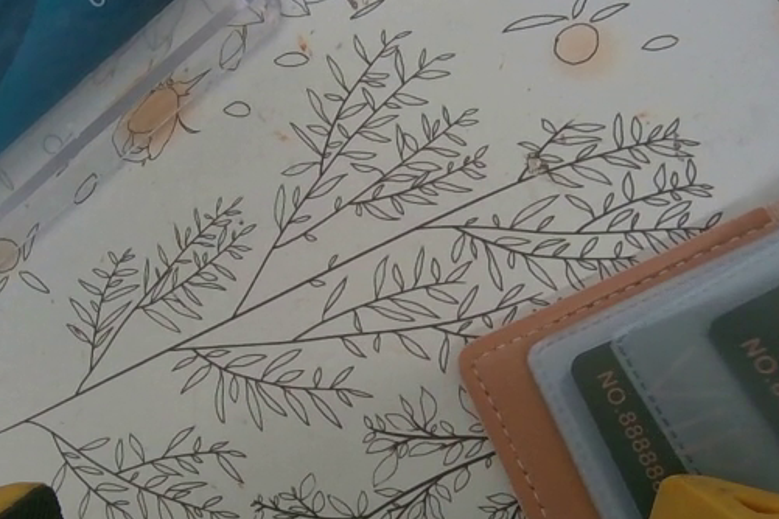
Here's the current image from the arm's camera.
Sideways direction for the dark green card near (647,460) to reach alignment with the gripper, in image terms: left.
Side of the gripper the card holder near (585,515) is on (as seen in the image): right
